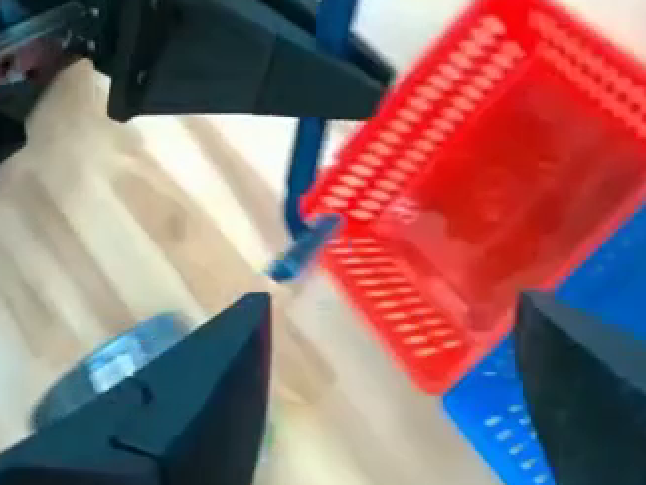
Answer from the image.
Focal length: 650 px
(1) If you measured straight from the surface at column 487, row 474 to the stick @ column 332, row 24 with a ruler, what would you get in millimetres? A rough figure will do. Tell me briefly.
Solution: The distance is about 226 mm.
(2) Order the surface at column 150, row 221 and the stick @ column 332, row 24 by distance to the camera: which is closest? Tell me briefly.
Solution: The stick @ column 332, row 24 is closest.
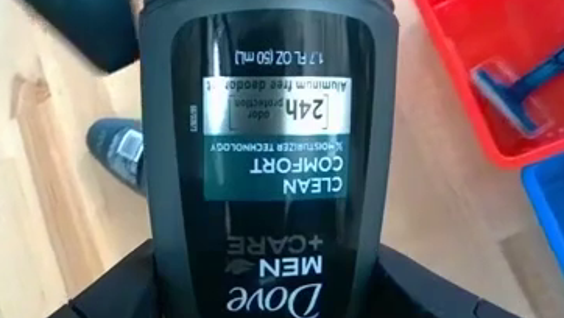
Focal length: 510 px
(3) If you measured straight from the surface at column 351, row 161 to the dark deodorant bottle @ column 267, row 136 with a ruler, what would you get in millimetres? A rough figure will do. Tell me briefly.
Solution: The distance is about 15 mm.
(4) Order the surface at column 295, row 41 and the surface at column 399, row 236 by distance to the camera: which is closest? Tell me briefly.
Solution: The surface at column 295, row 41 is closest.
